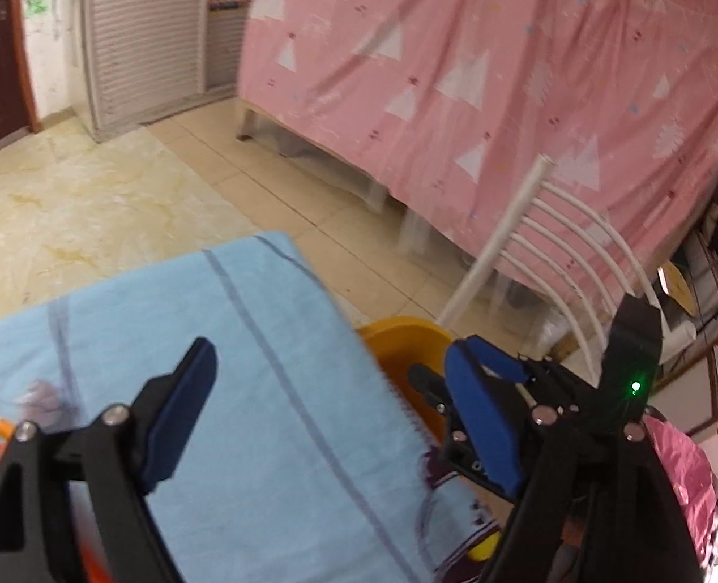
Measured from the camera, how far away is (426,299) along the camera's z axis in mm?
1378

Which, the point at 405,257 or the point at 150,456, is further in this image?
the point at 405,257

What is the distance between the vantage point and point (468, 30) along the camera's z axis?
927 mm

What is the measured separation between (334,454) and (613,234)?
47.0 centimetres

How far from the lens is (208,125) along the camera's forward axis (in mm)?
1775

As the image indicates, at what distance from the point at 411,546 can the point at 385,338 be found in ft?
0.96

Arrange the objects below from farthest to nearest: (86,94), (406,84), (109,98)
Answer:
(109,98) → (86,94) → (406,84)

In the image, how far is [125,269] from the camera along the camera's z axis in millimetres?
1096

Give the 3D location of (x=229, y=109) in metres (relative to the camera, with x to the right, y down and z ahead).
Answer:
(-0.831, -1.177, 1.935)

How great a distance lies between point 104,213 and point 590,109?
1.99 metres

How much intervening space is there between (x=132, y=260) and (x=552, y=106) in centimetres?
166.0

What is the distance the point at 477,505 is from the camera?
9.09 inches

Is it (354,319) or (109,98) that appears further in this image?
(109,98)

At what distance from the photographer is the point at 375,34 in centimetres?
107.1

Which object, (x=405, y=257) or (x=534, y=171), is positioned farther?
(x=405, y=257)

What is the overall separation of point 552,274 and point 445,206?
47.3cm

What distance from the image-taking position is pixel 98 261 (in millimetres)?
1074

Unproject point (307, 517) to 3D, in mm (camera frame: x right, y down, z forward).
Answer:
(-31, 157, 202)

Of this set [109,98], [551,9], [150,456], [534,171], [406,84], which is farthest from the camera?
[109,98]

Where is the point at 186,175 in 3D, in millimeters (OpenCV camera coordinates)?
(-831, -551, 1474)

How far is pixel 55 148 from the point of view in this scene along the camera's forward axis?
1355 mm

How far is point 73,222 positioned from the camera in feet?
3.71
